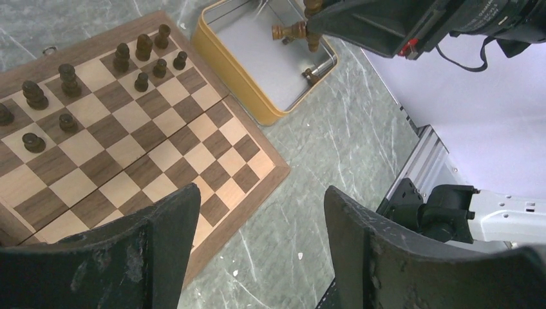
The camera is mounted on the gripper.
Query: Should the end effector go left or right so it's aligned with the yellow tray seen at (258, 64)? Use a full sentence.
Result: To reach the yellow tray seen at (258, 64), the hand has to go left.
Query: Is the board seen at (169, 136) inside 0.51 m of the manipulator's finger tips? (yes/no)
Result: yes
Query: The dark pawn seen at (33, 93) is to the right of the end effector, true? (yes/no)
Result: no
